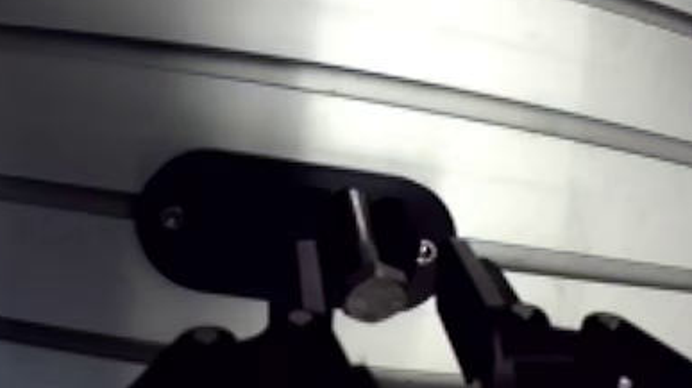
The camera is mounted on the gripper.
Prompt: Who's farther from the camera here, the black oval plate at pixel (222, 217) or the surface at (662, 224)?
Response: As for the black oval plate at pixel (222, 217) and the surface at (662, 224), the farther away is the surface at (662, 224).

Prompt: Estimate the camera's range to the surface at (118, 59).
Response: The surface at (118, 59) has a depth from the camera of 0.21 m.

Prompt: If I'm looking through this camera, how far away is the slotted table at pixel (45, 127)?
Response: Looking through the camera, the slotted table at pixel (45, 127) is about 0.21 m away.

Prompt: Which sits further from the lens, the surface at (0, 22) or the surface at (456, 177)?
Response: Looking at the surface at (456, 177) and the surface at (0, 22), the one further back is the surface at (456, 177).

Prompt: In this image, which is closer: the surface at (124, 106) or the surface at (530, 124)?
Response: From the camera's viewpoint, the closer of the surface at (124, 106) and the surface at (530, 124) is the surface at (124, 106).

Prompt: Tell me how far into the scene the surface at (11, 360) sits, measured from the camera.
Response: The z-distance from the camera to the surface at (11, 360) is 0.21 m.

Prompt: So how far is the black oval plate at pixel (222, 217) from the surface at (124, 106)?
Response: A straight line from the black oval plate at pixel (222, 217) to the surface at (124, 106) would be 0.05 m long.

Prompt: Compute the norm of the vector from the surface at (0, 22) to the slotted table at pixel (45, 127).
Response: The surface at (0, 22) and the slotted table at pixel (45, 127) sit about 0.04 m from each other.

